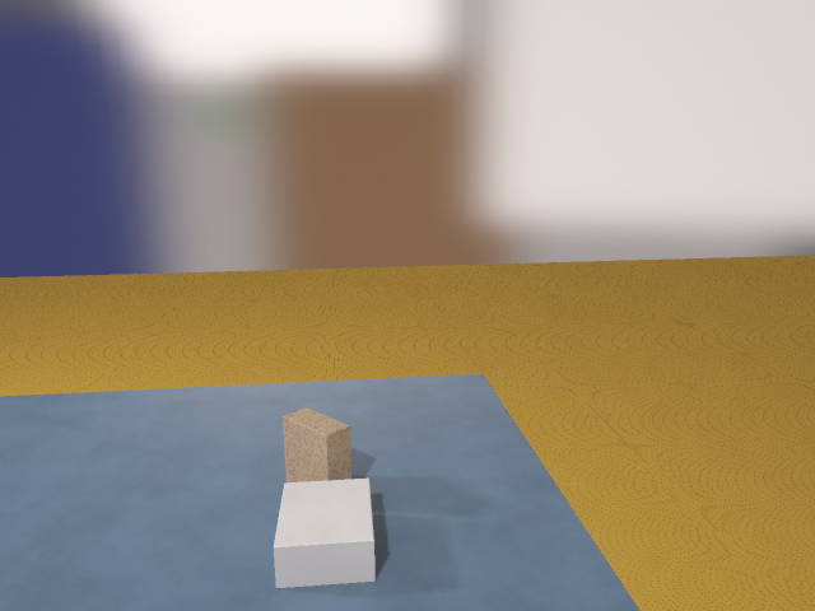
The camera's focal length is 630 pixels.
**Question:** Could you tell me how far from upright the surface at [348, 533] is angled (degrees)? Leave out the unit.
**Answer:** 90

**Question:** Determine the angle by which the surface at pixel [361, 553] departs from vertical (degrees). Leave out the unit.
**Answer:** 0

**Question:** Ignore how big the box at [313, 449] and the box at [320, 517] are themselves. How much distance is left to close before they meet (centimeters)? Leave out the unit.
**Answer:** 1.2

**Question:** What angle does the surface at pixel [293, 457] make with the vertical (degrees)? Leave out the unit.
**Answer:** 0

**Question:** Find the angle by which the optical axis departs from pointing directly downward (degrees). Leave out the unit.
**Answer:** 76

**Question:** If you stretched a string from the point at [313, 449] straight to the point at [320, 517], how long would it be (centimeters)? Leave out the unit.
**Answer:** 8.5

